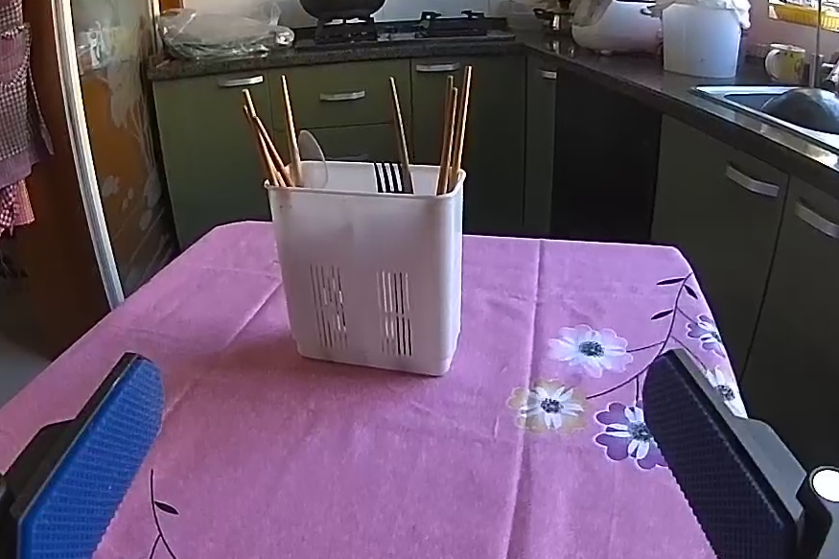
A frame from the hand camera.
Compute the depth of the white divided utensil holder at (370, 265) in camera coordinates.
Approx. 43.2 centimeters.
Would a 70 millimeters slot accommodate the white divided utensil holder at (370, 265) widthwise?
No.
